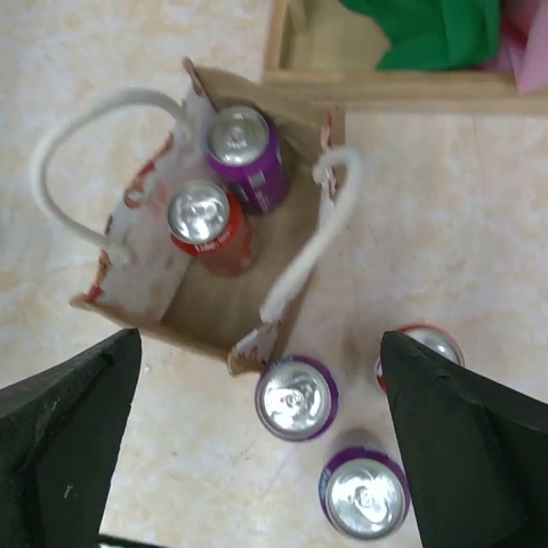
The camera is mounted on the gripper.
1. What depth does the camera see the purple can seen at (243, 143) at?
about 37.8 cm
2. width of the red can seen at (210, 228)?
about 5.8 cm
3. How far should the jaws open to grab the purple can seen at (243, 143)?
about 5.9 cm
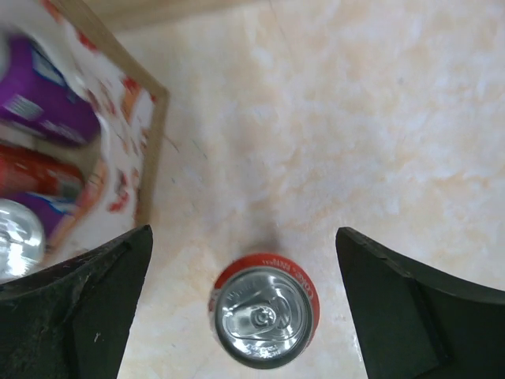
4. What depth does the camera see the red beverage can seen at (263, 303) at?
about 16.5 cm
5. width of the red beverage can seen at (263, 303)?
about 5.9 cm
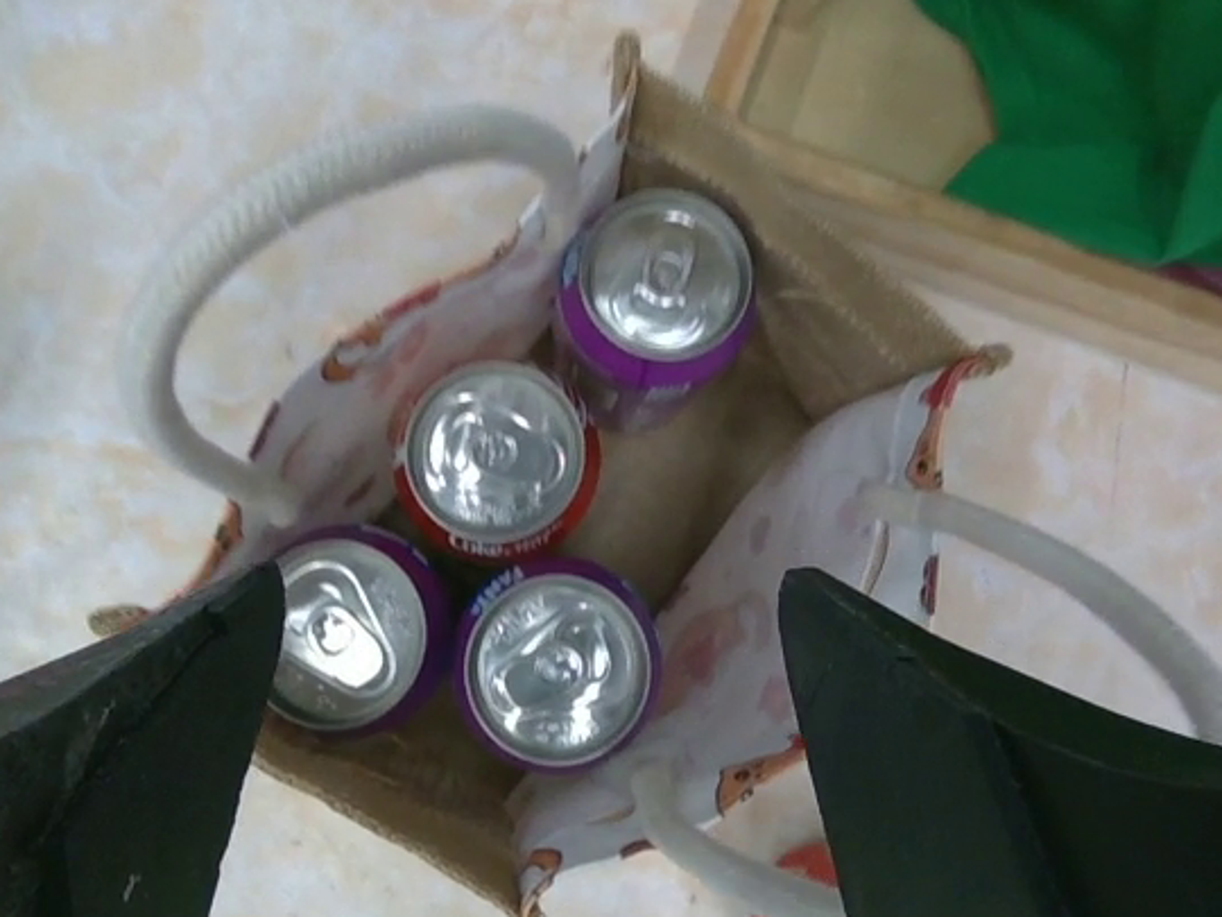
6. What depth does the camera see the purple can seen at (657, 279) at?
about 27.4 cm
